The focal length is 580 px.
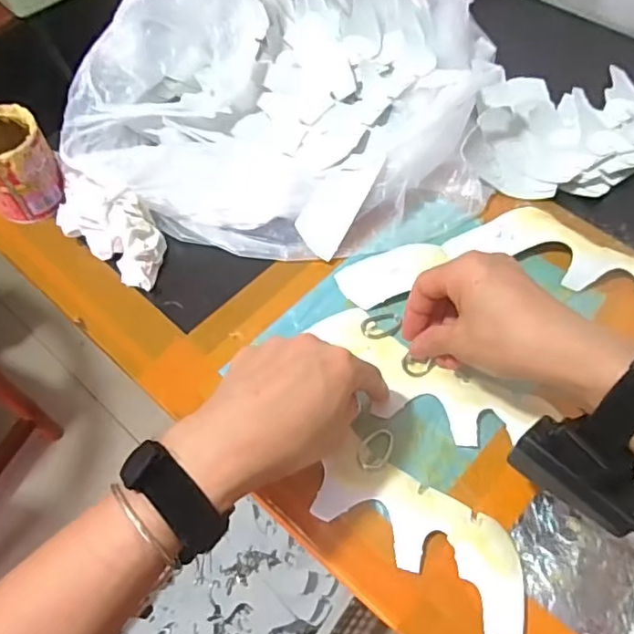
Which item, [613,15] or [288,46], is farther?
[613,15]

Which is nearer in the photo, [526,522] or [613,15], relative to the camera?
[526,522]

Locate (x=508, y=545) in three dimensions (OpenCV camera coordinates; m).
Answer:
(0.115, 0.138, 0.345)

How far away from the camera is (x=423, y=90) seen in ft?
1.823

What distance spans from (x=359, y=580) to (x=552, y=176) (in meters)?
0.363

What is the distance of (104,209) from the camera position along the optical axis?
1.539 ft

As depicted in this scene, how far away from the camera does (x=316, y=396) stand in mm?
308

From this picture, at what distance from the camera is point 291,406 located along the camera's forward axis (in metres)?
0.300

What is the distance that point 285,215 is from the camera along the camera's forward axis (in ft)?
1.616

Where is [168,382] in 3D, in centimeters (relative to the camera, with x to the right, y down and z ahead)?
(-10.9, 4.9, 41.9)

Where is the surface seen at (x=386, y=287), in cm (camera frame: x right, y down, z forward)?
(5.2, -2.1, 45.5)

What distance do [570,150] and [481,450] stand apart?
0.286 m

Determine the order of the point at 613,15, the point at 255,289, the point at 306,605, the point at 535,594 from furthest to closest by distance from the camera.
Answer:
the point at 306,605
the point at 613,15
the point at 255,289
the point at 535,594

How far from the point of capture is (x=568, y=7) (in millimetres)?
655

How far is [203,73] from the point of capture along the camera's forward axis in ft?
1.821

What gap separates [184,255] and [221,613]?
0.657 meters

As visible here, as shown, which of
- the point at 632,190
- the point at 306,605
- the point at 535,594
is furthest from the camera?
the point at 306,605

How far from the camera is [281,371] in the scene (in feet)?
1.032

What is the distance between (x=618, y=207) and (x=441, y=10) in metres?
0.268

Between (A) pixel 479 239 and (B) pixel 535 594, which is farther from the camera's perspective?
(A) pixel 479 239

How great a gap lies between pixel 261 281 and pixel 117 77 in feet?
0.748

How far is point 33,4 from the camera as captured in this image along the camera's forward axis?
110.5 centimetres
